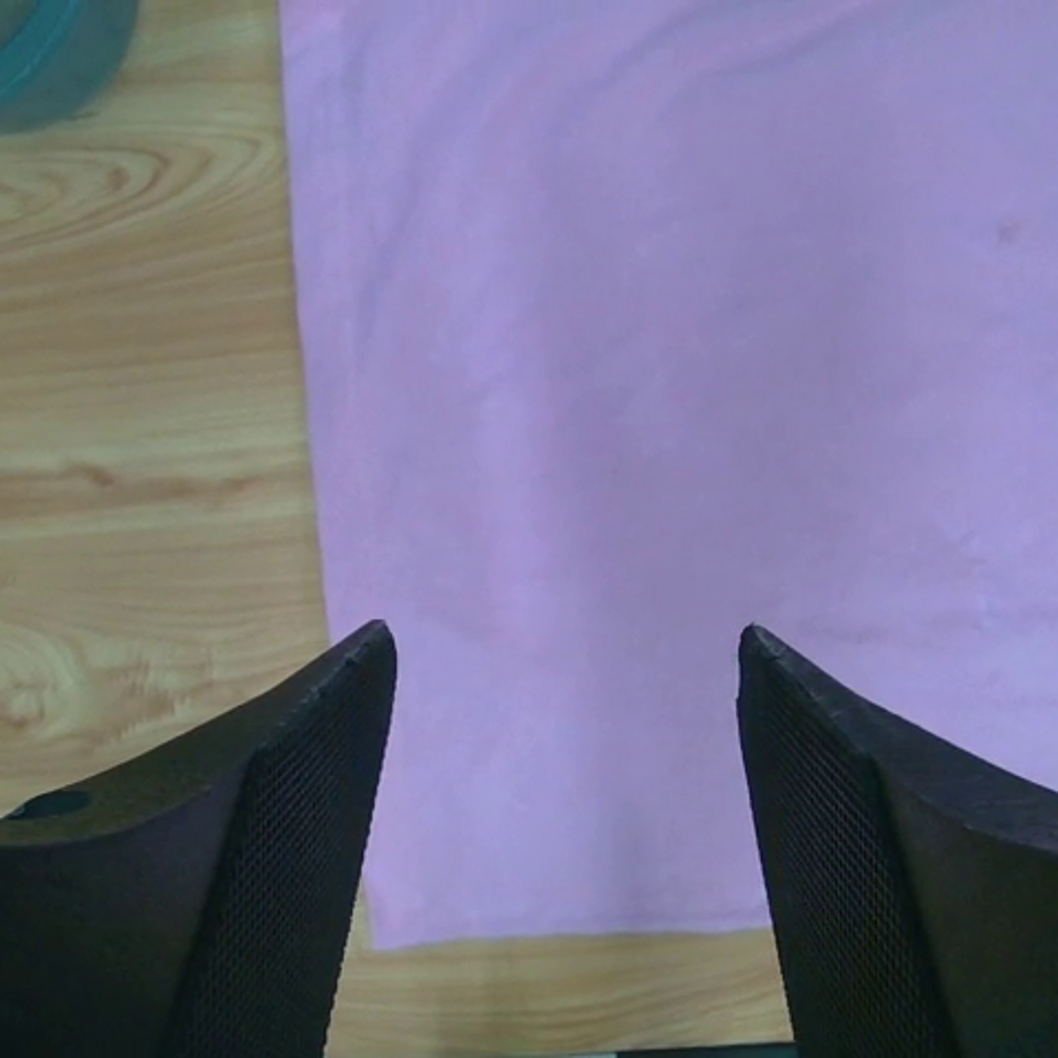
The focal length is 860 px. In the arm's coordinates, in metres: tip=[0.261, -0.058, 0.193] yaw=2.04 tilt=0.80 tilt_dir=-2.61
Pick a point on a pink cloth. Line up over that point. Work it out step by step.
Pink cloth: pixel (827, 320)
Where the gripper would land: (599, 557)
Offset right in the image ≈ 0.083 m
Offset up in the image ≈ 0.089 m
Image right, in the arm's axes = (cos(yaw), sin(yaw)) = (cos(2.04), sin(2.04)) = (-0.452, 0.892)
Image up, in the arm's axes = (-sin(yaw), cos(yaw)) = (-0.892, -0.452)
Move = offset right · image right + offset up · image up = 0.083 · (-0.452, 0.892) + 0.089 · (-0.892, -0.452) = (-0.117, 0.034) m
Target = tip + move = (0.261, -0.058) + (-0.117, 0.034) = (0.144, -0.024) m
Length of the move = √((-0.117)² + 0.034²) = 0.122 m
Already lined up (within 0.02 m)? 0.122 ≥ 0.02, so no
